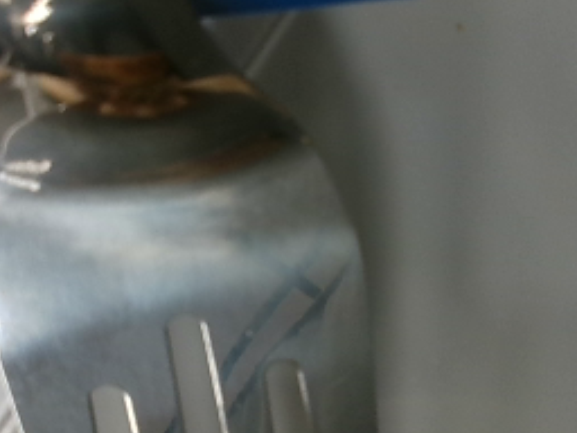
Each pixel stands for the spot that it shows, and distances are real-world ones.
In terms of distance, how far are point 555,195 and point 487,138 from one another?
17mm

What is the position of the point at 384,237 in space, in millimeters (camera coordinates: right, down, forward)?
(16, 4, 117)

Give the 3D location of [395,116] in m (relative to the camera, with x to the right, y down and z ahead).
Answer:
(0.017, -0.016, 0.108)

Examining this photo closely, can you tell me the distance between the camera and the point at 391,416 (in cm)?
13.4

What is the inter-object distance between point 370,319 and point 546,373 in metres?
0.040

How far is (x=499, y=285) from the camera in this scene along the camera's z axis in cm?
12.5

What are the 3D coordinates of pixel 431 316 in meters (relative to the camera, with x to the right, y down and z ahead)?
(0.026, 0.018, 0.125)

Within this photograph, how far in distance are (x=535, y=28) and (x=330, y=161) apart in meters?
0.036

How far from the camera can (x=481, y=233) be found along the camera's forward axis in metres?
0.119

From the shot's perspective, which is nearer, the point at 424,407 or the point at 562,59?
the point at 562,59

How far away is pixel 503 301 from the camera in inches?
4.98

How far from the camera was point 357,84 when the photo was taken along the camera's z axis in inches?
4.12

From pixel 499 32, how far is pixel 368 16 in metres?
0.020

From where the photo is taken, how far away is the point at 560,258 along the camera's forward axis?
0.408 feet

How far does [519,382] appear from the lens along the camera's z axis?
136mm

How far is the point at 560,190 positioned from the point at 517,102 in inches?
0.73

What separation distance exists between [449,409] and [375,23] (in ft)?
0.251

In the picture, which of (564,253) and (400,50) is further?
(564,253)

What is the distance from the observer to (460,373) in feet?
0.434

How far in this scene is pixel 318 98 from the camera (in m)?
0.105

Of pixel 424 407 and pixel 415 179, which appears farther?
pixel 424 407
